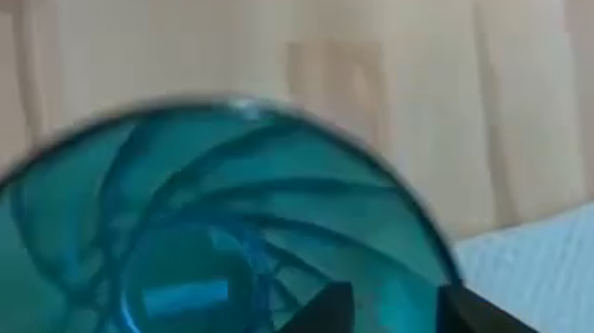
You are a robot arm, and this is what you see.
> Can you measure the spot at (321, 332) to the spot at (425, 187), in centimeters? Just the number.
19.4
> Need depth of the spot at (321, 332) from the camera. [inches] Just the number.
3.3
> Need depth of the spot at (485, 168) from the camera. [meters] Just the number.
0.274
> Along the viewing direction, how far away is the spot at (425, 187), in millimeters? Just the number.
269
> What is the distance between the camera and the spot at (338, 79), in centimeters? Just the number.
26.7
